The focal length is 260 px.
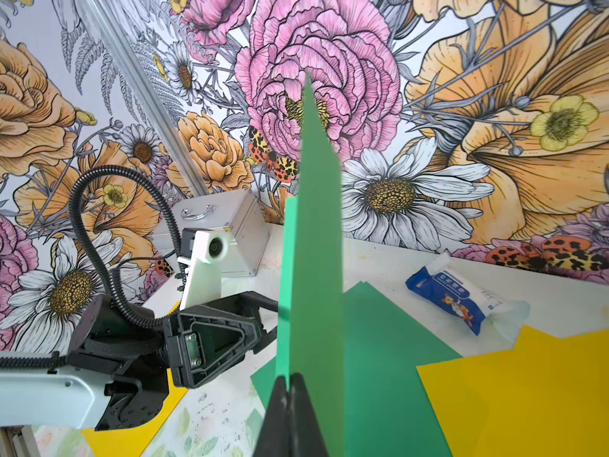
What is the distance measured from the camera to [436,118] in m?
0.424

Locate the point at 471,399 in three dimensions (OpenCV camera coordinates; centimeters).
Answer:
(23.4, 22.6, 36.9)

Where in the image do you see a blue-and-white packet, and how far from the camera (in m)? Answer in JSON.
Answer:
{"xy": [459, 301], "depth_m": 0.441}

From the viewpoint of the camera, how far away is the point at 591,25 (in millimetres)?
305

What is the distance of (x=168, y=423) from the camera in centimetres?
43.5

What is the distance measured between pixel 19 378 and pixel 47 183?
1.673 feet

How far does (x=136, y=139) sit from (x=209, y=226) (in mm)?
355

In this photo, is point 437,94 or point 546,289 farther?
point 546,289

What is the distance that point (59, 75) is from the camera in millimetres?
549

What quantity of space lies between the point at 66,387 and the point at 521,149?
2.067 ft

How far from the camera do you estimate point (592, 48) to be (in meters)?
0.314

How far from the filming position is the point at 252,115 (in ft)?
1.973

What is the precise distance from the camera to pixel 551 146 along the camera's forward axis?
0.380 metres

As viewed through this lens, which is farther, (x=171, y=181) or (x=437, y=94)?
(x=171, y=181)

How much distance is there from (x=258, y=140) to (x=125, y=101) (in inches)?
14.99

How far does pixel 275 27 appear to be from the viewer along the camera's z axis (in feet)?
1.502

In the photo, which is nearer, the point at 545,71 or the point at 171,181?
the point at 545,71

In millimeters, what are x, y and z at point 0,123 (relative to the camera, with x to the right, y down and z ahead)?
(-609, -196, 479)
